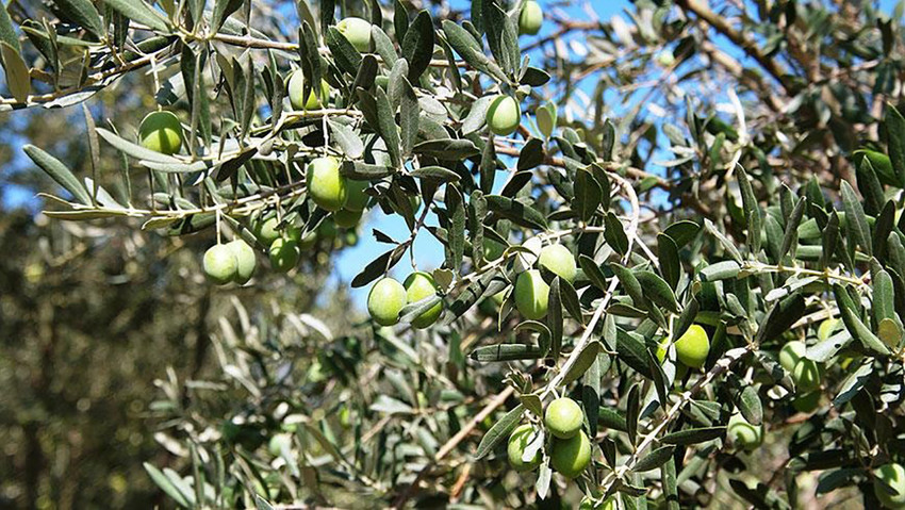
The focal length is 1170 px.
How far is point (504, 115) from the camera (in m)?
0.504
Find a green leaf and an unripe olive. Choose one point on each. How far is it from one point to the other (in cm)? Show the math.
Green leaf: at (750, 211), depth ≈ 50.0 cm
Unripe olive: at (420, 293), depth ≈ 51.1 cm
Gap in the image plane ≈ 14.5 cm
Depth gap = 51.1 − 50.0 = 1.1 cm
Straight-line distance = √(gap in the image plane² + depth gap²) = √(14.5² + 1.1²) = 14.5 cm
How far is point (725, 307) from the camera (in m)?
0.517
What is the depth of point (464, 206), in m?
0.501
